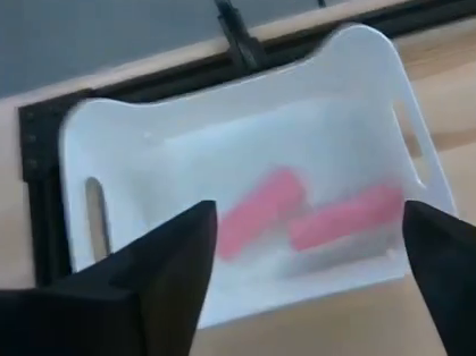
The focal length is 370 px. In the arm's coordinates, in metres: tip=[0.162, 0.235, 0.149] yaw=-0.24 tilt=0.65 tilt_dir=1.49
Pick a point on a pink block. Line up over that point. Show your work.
Pink block: pixel (357, 214)
Spot straight below the gripper: (322, 245)
Gap right in the picture: about 0.025 m
Gap up in the picture: about 0.020 m
Picture right, in the arm's axes = (cos(yaw), sin(yaw)) = (cos(-0.24), sin(-0.24)) = (0.971, -0.238)
Picture up, in the arm's axes = (-sin(yaw), cos(yaw)) = (0.238, 0.971)
Move = gap right * picture right + gap up * picture up = 0.025 * (0.971, -0.238) + 0.020 * (0.238, 0.971) = (0.029, 0.013) m
New position = tip + move = (0.162, 0.235) + (0.029, 0.013) = (0.191, 0.248) m
Length of the move = sqrt(0.029^2 + 0.013^2) = 0.032 m
Lined up before the move (within 0.02 m)? 0.032 >= 0.02, so no
